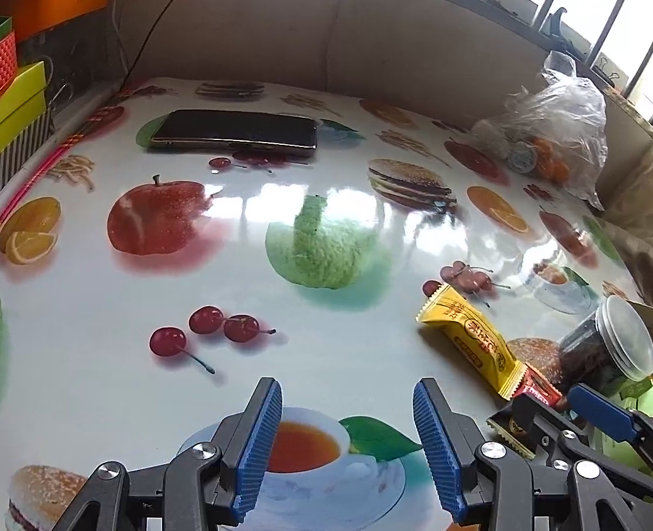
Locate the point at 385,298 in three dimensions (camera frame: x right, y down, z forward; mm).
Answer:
(37, 21, 210)

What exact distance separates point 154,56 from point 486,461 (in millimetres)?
563

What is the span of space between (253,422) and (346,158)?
277mm

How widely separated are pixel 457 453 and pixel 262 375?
0.370 feet

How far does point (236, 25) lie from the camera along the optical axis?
0.38 meters

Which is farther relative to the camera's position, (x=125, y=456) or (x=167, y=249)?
(x=167, y=249)

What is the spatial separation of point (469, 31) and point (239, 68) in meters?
0.35

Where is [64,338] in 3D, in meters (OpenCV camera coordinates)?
(-0.150, 0.036, 0.143)

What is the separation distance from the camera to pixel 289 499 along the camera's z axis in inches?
4.78

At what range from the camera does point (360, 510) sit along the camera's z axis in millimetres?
123

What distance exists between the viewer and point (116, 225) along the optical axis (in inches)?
7.99

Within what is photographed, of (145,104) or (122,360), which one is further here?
(145,104)

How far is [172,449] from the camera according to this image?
0.12 meters

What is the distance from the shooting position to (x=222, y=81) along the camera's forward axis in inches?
16.21

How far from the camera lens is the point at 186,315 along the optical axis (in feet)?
0.57

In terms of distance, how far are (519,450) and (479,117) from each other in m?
0.52

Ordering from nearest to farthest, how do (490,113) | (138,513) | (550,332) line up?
(138,513) → (550,332) → (490,113)

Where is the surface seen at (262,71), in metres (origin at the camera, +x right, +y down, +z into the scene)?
(-0.099, -0.293, 0.434)

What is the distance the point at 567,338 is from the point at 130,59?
62.9cm

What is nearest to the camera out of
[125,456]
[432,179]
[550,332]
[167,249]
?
[125,456]

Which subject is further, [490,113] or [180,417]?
[490,113]

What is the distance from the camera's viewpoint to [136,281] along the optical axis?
17.9cm

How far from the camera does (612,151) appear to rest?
0.50 m
